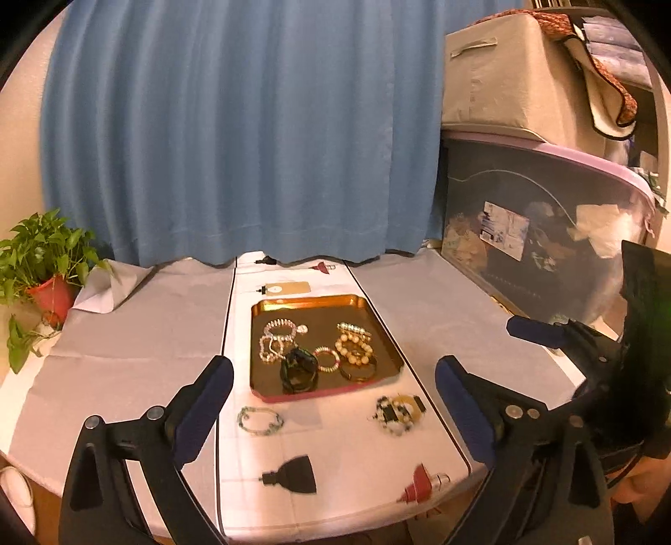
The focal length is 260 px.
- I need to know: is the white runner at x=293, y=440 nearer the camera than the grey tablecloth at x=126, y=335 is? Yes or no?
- Yes
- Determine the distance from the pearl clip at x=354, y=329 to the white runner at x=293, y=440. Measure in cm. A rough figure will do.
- 25 centimeters
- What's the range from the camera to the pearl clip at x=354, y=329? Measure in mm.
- 497 millimeters
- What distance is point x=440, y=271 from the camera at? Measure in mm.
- 737 millimeters
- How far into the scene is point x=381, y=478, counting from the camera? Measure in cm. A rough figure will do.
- 25 centimeters
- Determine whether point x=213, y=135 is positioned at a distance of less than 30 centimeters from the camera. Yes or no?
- No
